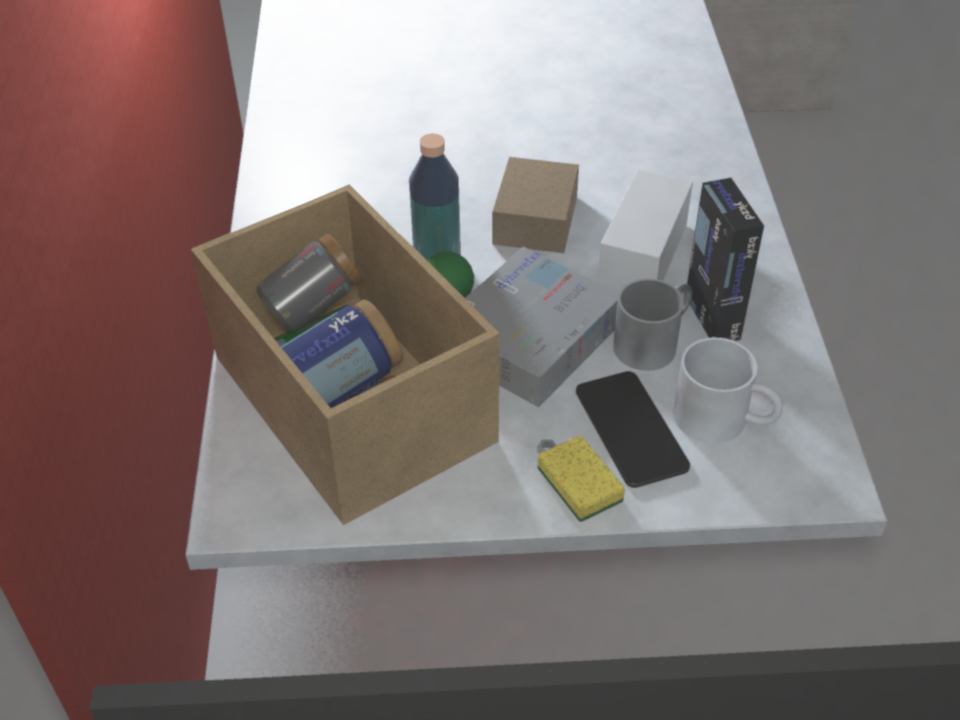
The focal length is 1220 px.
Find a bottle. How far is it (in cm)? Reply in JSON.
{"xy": [434, 200], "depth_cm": 145.9}
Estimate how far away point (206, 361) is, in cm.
231.0
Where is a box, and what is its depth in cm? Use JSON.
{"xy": [644, 230], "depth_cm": 149.3}
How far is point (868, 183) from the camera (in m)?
3.144
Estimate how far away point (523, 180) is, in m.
1.592
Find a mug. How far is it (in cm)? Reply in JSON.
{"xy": [649, 337], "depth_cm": 138.9}
